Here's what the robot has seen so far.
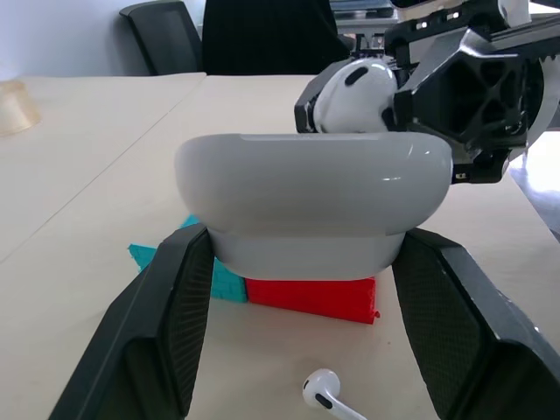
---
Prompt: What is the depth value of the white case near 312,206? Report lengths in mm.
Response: 71

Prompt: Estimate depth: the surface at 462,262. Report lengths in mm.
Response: 72

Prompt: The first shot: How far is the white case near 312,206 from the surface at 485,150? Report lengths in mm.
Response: 78

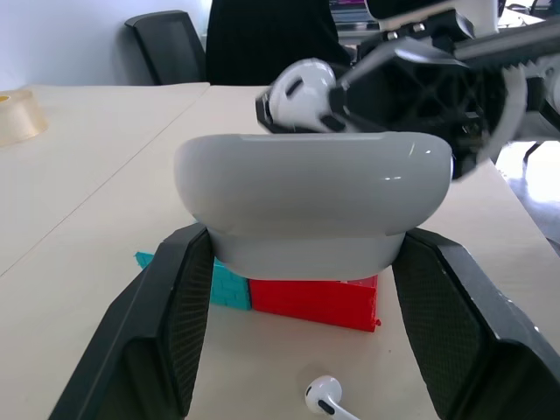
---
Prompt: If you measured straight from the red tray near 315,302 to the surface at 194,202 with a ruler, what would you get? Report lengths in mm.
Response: 161

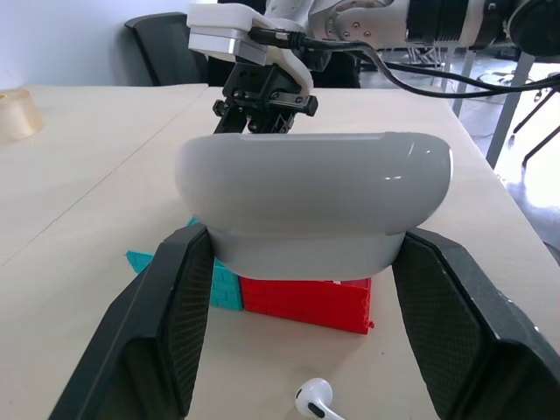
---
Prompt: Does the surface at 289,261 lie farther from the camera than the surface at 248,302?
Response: no

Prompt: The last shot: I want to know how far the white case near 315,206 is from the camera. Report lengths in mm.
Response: 73

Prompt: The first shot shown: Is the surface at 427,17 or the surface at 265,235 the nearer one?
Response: surface at 265,235

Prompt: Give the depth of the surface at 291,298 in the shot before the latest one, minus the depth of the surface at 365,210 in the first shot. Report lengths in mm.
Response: 150

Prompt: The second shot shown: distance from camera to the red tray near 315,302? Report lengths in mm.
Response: 217

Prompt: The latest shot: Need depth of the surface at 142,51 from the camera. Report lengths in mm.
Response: 1002

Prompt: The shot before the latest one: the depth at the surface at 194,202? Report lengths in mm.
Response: 73

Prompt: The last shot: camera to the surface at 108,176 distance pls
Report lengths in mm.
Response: 435

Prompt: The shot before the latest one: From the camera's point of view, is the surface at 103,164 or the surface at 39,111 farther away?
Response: surface at 39,111

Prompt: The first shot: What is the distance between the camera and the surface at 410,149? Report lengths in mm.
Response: 69

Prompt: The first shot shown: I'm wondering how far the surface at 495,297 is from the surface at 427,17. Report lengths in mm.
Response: 117

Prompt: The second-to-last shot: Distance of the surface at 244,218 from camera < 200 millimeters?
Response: yes

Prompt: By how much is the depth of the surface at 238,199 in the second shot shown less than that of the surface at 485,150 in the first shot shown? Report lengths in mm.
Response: 44

